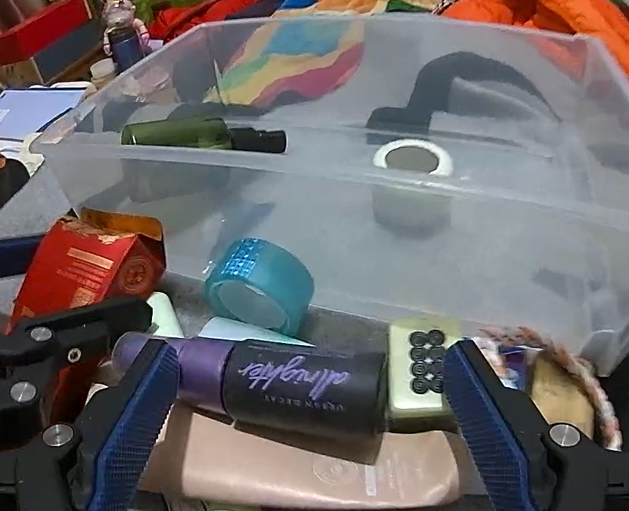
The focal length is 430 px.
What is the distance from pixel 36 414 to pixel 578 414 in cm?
16.3

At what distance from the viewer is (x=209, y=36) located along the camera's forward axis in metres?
0.264

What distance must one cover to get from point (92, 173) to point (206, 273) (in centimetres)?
6.6

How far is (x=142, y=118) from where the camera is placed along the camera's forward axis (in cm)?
22.7

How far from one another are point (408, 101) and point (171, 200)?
0.166m

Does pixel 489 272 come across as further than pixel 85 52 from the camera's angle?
No

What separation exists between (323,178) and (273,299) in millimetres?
48

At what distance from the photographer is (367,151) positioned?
0.253 meters

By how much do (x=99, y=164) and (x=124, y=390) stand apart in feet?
0.335

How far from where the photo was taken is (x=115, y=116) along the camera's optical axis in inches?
8.17

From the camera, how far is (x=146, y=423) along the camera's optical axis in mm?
87

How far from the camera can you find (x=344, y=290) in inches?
6.26

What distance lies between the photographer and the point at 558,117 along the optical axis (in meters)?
0.220

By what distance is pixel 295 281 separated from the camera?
15.2 cm

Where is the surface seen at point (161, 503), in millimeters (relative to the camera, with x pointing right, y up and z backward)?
(-51, -84, -121)

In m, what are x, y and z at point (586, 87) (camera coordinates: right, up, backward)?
(0.152, 0.092, -0.193)

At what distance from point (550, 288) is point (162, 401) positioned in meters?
0.116

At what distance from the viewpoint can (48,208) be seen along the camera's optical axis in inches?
9.89

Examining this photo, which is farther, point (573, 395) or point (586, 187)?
point (586, 187)

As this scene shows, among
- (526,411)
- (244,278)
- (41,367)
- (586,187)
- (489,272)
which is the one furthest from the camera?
(586,187)

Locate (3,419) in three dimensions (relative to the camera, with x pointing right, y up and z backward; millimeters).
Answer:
(-75, -41, -79)

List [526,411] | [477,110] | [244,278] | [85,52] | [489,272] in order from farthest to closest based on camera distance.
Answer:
[85,52]
[477,110]
[244,278]
[489,272]
[526,411]

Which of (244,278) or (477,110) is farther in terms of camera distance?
(477,110)
